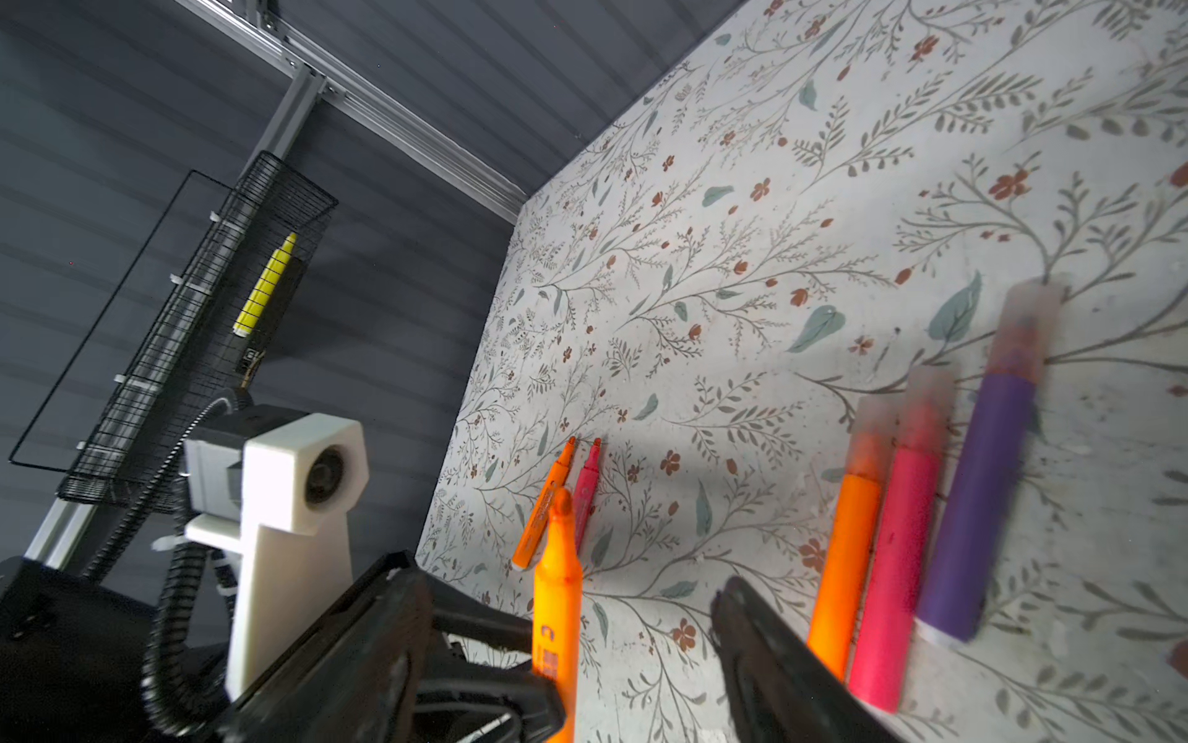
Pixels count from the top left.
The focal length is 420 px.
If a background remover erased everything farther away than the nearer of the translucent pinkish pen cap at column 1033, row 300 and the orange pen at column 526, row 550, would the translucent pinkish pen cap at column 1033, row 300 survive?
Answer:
yes
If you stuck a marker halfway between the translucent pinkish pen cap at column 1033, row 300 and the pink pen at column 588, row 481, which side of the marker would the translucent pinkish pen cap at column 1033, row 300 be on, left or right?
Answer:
right
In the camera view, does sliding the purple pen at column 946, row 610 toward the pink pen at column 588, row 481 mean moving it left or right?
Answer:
left
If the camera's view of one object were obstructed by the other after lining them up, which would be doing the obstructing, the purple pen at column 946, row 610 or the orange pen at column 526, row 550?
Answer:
the purple pen
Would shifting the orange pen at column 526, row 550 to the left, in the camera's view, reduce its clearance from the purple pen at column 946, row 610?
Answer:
no
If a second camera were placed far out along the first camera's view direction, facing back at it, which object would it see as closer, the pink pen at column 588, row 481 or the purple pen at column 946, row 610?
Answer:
the pink pen
